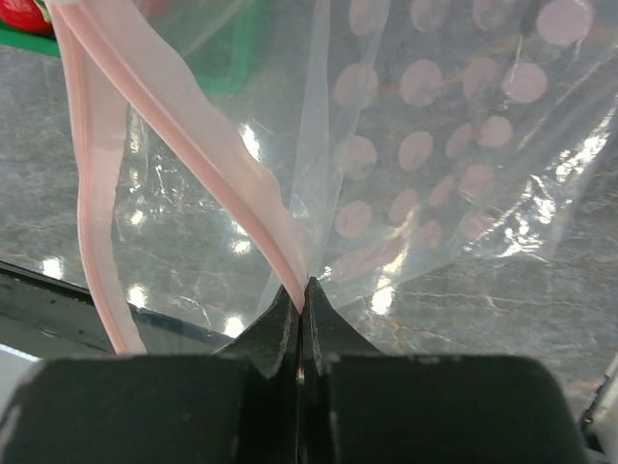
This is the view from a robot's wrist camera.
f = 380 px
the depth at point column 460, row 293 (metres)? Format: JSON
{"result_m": 0.332}
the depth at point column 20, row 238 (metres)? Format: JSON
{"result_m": 0.452}
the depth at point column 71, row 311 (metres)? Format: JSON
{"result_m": 0.468}
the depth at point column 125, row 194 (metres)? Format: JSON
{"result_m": 0.390}
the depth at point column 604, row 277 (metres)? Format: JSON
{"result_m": 0.297}
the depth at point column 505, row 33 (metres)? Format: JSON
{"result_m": 0.262}
